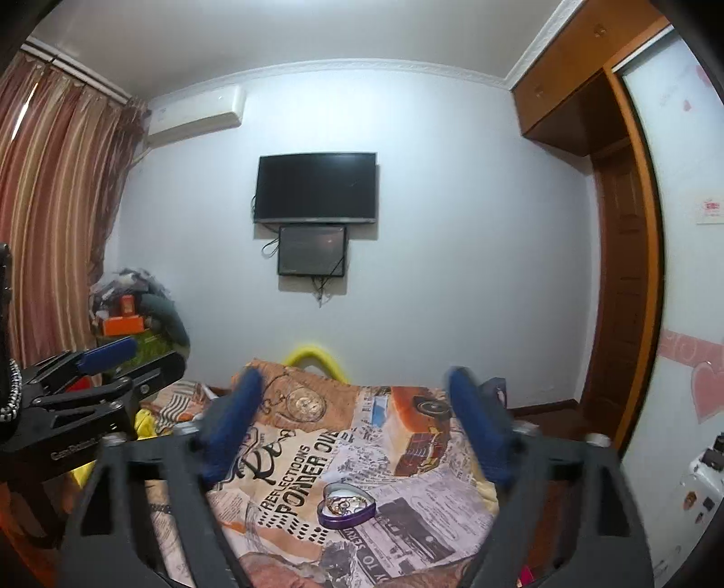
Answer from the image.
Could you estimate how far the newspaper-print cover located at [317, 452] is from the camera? It's about 55.5 centimetres away.
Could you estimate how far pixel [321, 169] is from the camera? It's about 151.7 centimetres away.
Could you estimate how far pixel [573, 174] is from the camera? It's about 148.7 centimetres away.
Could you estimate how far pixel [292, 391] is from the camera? It's about 85.3 centimetres away.
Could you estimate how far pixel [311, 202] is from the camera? It's about 153.3 centimetres away.
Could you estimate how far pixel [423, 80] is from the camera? It's about 148.8 centimetres away.
